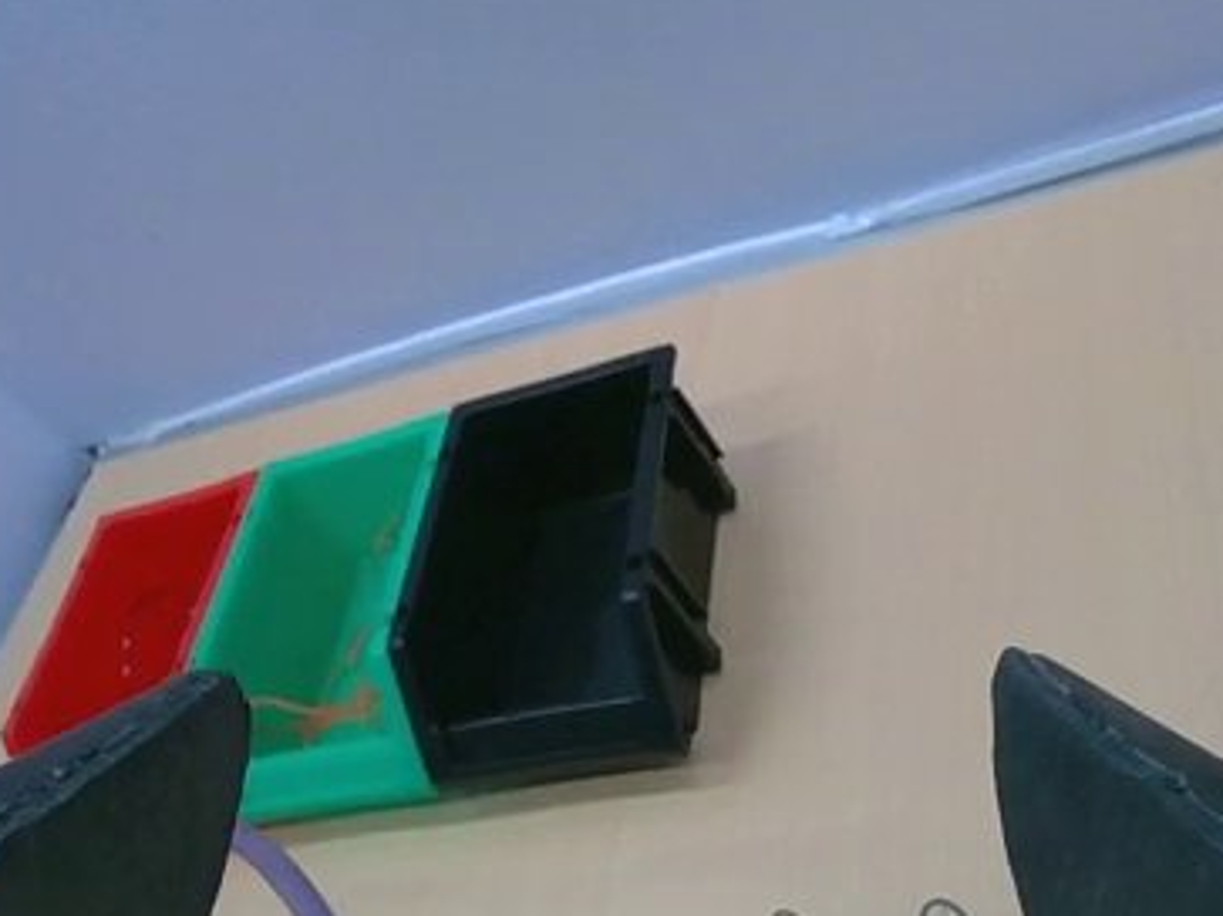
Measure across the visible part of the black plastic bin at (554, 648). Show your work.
Actual size ≈ 13.0 cm
Opposite edges: (412, 565), (712, 565)
Size in the image = 712 - 412 = 300 px
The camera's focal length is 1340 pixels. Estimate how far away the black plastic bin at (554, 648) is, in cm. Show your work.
Depth = focal length · actual size / size in the image = 1340 · 13.0 / 300 = 58.1 cm
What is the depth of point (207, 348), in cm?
90.3
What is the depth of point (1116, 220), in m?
0.622
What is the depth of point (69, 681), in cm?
69.3
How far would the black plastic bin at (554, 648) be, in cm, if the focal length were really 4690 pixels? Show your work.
Depth = focal length · actual size / size in the image = 4690 · 13.0 / 300 = 203.2 cm
